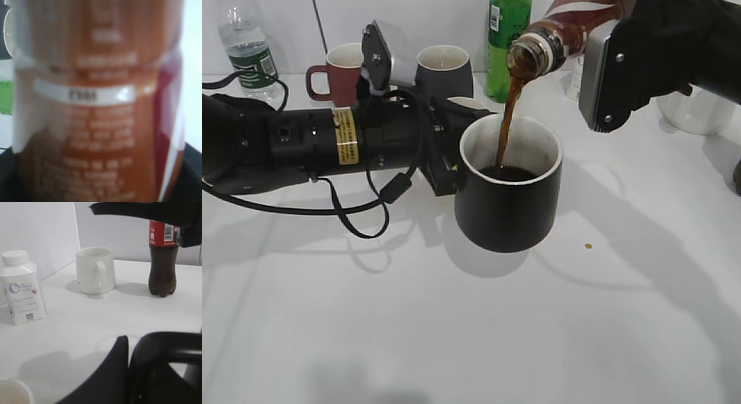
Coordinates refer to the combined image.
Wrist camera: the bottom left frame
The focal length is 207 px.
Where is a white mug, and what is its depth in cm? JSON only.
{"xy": [95, 270], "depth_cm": 44.4}
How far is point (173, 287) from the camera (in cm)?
45.4
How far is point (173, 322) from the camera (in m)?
0.372
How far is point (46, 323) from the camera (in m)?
0.378
